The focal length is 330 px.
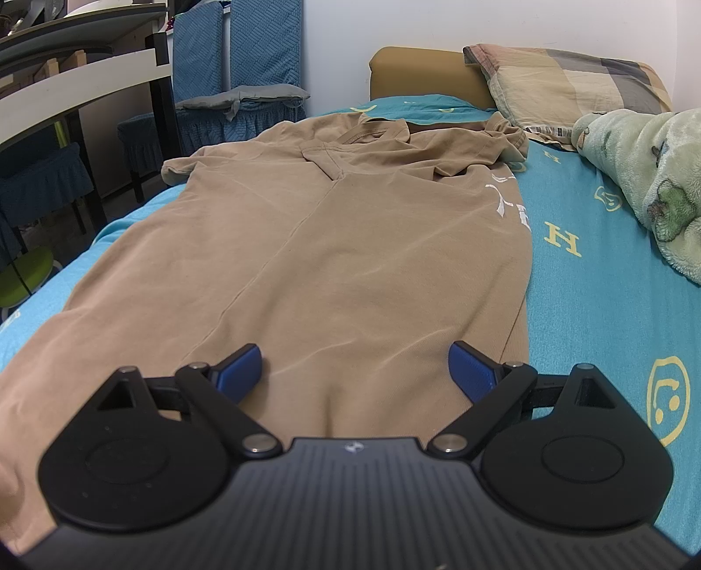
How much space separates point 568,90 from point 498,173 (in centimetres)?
56.7

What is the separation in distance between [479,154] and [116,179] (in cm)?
173.6

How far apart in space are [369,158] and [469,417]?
1.119 feet

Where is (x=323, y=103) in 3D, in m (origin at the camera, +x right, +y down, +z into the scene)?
(-0.135, -0.679, 1.195)

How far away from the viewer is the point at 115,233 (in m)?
0.278

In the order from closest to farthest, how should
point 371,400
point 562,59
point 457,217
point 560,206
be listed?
1. point 371,400
2. point 457,217
3. point 560,206
4. point 562,59

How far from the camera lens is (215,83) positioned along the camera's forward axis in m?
1.219

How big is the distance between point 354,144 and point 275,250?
0.810 feet

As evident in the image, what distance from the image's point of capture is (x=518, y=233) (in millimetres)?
225

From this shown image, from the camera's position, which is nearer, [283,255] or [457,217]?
[283,255]

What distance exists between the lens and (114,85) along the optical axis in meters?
0.477

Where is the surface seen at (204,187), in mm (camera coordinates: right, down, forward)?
(-165, -92, 321)

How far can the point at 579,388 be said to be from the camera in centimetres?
6.9

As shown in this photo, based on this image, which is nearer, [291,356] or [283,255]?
[291,356]

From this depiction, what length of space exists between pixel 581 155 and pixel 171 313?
0.767 metres

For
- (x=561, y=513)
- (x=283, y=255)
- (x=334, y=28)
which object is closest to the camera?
(x=561, y=513)

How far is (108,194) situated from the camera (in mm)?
1328

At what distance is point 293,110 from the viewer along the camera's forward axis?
112.3 centimetres

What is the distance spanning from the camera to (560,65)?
0.629m

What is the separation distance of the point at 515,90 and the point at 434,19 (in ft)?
1.594

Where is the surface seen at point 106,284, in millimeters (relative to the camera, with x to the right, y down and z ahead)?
(-178, 10, 183)

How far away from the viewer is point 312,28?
102.3 centimetres

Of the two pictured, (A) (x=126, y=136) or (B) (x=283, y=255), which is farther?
(A) (x=126, y=136)
